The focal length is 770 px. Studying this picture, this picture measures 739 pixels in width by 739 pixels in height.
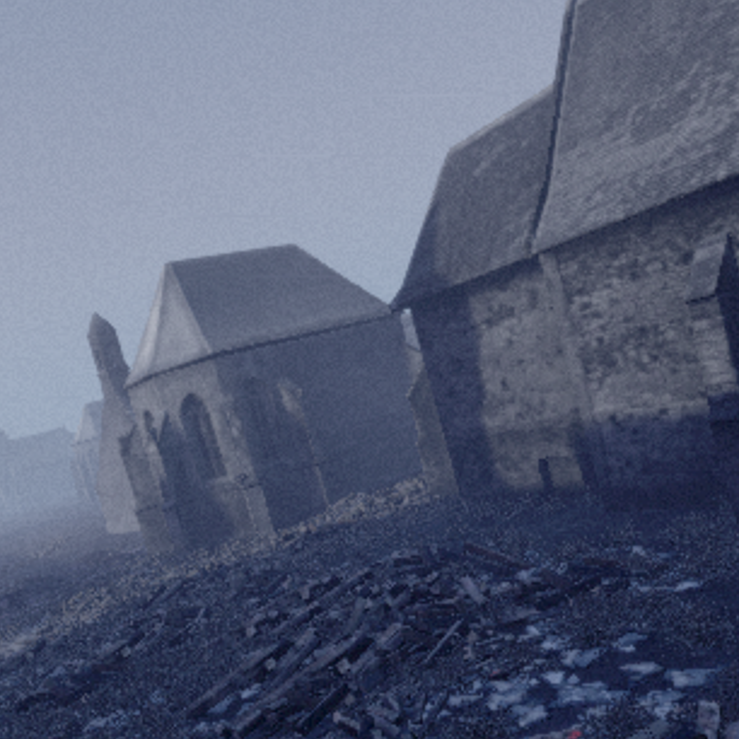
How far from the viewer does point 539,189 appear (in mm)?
20875

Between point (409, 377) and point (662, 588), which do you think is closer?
point (662, 588)

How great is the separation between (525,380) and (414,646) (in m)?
11.2

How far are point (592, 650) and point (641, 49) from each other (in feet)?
48.6

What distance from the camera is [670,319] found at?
59.2 feet

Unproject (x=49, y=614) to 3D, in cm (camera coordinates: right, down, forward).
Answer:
(-1063, 818, 2430)

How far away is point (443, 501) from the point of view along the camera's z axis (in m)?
26.2

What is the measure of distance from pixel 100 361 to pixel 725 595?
39428 mm

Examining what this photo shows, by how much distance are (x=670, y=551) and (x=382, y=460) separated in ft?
65.1

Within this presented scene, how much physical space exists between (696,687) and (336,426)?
2461cm

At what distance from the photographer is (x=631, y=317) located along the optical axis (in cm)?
1878

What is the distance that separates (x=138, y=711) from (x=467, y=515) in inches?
517

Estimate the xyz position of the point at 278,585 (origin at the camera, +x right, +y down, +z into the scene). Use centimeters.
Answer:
(-252, 600, 2057)

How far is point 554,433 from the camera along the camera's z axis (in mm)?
22140

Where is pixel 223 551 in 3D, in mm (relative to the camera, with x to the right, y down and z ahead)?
(-5630, 7058, 28659)

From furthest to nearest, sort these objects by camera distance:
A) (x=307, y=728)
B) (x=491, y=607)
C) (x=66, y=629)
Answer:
1. (x=66, y=629)
2. (x=491, y=607)
3. (x=307, y=728)

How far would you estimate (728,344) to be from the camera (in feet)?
52.9

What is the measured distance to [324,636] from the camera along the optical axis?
14.9 meters

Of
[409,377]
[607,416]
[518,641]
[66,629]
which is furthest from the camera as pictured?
[409,377]

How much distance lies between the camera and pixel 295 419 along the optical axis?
3181 cm

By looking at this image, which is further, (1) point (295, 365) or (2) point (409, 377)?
(2) point (409, 377)

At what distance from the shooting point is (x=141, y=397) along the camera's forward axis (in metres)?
31.9

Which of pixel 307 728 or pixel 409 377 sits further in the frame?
pixel 409 377
